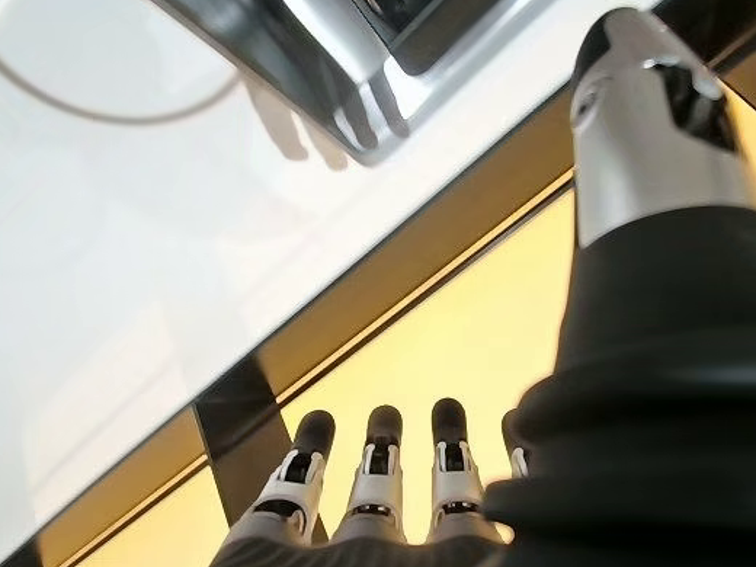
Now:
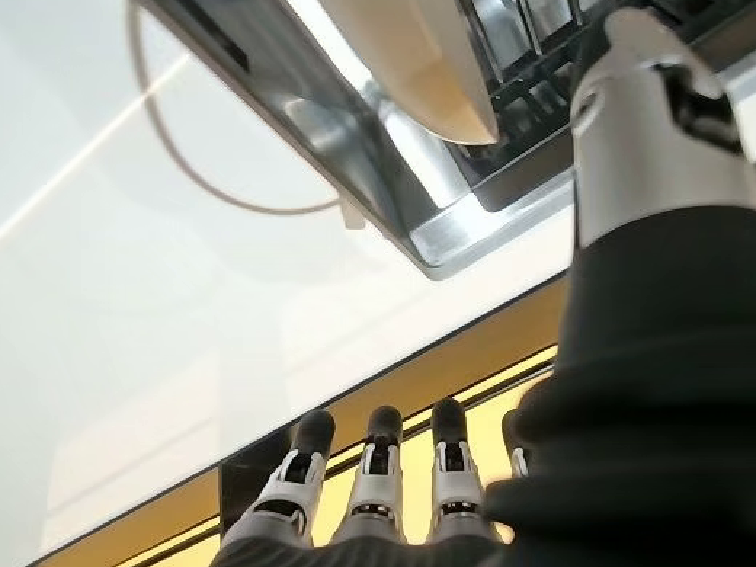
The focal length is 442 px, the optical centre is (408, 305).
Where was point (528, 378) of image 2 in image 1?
[482, 255]
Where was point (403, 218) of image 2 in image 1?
[323, 103]
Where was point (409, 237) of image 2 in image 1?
[334, 123]
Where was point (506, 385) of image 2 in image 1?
[465, 267]
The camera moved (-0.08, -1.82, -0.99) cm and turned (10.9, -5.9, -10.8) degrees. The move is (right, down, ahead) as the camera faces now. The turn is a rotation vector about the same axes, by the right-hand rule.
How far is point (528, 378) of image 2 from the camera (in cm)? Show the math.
Match in image 1: (482, 255)
Lens distortion: small
Corrected for the turn = (482, 255) rotated by (-10.9, 5.9, 10.8) degrees = (530, 358)
Disparity in y = 358 − 378 = -20 px
Pixels from centre = 358 − 305 = 53 px
Depth = (focal length × move down − pixels from centre × move ahead) ÷ disparity = (442 × (-1.82) − 53 × (-0.99)) ÷ (-20) = (-804.44 − (-52.47)) ÷ (-20) = -751.97 ÷ (-20) = 37.6 cm
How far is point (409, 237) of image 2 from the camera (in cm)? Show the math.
Match in image 1: (334, 123)
Lens distortion: small
Corrected for the turn = (334, 123) rotated by (-10.9, 5.9, 10.8) degrees = (408, 210)
Disparity in y = 210 − 237 = -27 px
Pixels from centre = 210 − 305 = -95 px
Depth = (focal length × move down − pixels from centre × move ahead) ÷ disparity = (442 × (-1.82) − (-95) × (-0.99)) ÷ (-27) = (-804.44 − 94.05) ÷ (-27) = -898.49 ÷ (-27) = 33.3 cm
